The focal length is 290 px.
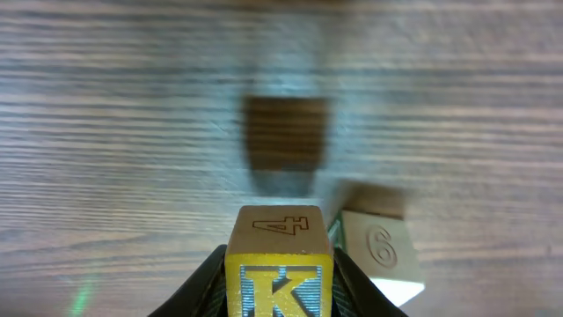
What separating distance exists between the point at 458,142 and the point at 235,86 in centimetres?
7.6

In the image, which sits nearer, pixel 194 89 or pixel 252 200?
pixel 194 89

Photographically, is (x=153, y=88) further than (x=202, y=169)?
No

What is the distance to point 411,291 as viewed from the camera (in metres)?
0.109

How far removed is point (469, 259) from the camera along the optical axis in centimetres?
15.0

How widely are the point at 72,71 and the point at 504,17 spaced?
11.6 centimetres

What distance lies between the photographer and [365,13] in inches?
2.72

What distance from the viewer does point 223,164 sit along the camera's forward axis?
0.108 metres

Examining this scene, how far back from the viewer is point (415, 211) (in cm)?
12.3

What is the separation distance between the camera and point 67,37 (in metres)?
0.076

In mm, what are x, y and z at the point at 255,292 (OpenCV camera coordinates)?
(-7, 38, 79)

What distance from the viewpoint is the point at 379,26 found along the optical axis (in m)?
0.071

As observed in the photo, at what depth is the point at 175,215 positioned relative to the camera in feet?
0.434

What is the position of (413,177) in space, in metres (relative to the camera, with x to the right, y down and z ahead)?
(0.051, 0.008, 0.108)

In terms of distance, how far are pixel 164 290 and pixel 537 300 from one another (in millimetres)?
247

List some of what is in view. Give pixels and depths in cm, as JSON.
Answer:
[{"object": "yellow-and-cream block", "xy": [280, 264], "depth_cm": 7.7}, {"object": "cream block", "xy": [378, 248], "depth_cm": 11.3}, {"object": "small yellow-and-cream wooden letter cube", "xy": [280, 232], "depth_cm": 8.7}]

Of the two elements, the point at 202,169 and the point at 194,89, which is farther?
the point at 202,169

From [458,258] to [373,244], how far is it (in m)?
0.070
